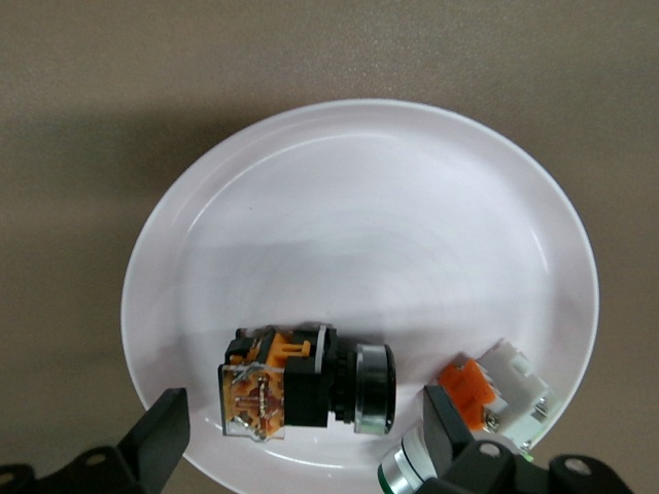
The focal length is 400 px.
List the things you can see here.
A white plate, a black and orange electrical part, a white and orange electrical part with a silver end, and black gripper fingers.
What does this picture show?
A robot gripper's black fingers reach over a round white plate holding two switch-like electrical components.
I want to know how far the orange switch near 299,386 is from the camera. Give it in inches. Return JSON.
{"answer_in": 5.8}
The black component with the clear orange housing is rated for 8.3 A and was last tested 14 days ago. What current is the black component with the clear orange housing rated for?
8.3 A
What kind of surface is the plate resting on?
A plain brownish-grey surface
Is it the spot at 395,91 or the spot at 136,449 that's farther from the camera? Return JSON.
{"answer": "spot at 395,91"}
